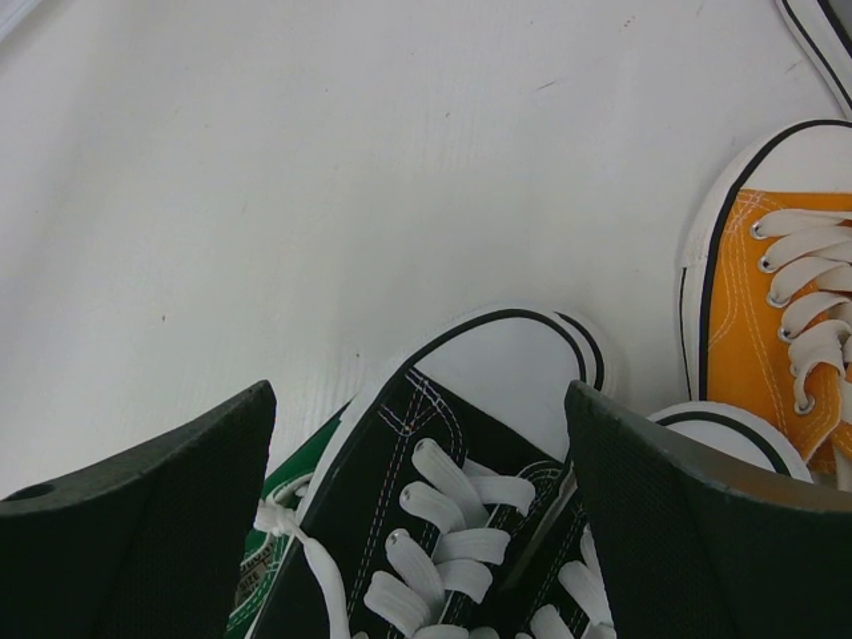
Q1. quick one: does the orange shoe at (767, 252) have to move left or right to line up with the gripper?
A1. Left

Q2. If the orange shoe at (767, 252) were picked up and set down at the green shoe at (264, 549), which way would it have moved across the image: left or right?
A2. Left

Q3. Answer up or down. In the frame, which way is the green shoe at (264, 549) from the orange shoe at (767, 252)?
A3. Down

